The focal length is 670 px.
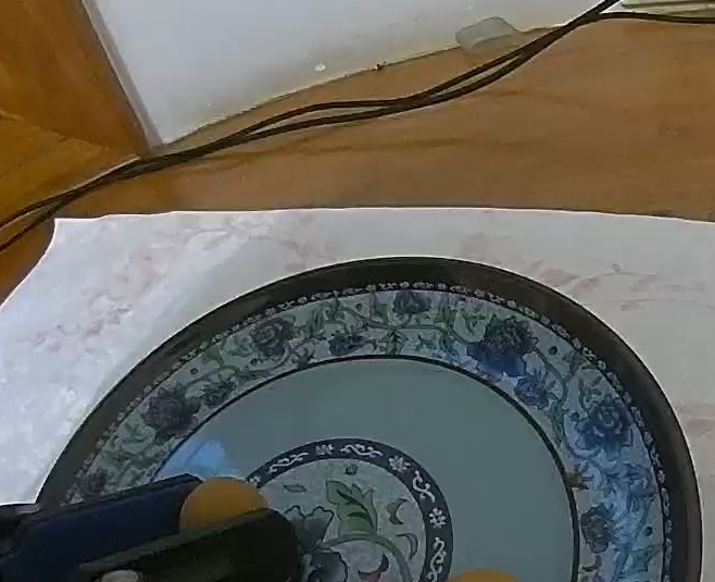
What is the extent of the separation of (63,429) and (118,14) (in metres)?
0.29

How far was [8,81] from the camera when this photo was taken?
406mm

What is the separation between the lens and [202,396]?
20.1 centimetres

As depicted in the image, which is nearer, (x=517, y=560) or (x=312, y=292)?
(x=517, y=560)

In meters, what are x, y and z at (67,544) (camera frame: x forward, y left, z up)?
(0.134, 0.068, -0.052)

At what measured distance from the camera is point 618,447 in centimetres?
13.6

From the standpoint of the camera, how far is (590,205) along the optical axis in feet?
0.80

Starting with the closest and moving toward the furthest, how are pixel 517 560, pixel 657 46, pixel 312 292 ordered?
pixel 517 560 < pixel 312 292 < pixel 657 46

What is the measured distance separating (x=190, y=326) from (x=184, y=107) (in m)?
0.29

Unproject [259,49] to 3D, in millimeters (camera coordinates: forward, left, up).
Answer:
(431, 70, 164)

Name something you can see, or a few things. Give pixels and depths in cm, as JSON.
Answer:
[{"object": "curved wooden counter", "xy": [701, 147], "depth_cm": 25.7}, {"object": "round blue floral plate", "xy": [592, 386], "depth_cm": 15.0}, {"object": "small yellow-brown fruit", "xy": [223, 500], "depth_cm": 14.7}]

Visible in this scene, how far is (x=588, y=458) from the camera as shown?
0.14 metres

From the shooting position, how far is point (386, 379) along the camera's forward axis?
0.18 meters

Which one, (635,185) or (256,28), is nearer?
(635,185)

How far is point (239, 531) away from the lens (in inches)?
5.17

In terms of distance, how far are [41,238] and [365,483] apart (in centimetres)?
34.1

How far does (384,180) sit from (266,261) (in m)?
0.07

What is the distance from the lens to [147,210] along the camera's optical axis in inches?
14.97
